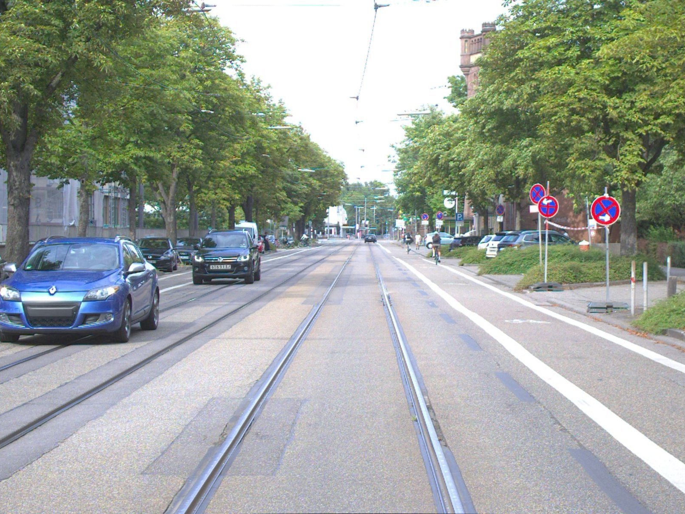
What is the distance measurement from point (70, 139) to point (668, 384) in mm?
32732

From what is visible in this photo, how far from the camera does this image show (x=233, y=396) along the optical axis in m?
13.5

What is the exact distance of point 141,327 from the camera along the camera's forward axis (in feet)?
67.7

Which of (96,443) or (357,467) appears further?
(96,443)

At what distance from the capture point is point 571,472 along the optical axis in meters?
9.54

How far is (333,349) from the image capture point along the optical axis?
19037 millimetres

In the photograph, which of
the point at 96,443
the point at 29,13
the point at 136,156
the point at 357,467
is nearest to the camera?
the point at 357,467

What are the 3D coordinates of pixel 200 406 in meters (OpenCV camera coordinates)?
(-1.23, 1.29, 12.71)

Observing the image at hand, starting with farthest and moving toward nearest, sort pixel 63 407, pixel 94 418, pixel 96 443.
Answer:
pixel 63 407
pixel 94 418
pixel 96 443

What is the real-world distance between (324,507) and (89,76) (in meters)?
29.7

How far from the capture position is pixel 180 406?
12.7 meters

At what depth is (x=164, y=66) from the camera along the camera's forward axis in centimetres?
4777

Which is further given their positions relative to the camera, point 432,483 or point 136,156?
point 136,156

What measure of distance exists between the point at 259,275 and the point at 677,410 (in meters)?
32.7

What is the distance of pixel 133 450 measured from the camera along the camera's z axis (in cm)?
1017

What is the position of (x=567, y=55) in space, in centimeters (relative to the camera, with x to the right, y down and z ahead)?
(656, -582, 4264)

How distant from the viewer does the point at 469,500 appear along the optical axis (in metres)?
8.43

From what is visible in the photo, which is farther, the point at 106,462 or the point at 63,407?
the point at 63,407

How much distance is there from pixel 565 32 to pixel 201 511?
120 ft

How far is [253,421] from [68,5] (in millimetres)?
24991

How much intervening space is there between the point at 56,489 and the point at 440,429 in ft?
12.4

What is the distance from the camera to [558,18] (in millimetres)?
43180

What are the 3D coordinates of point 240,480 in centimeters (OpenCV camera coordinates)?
(-63, 137, 908)
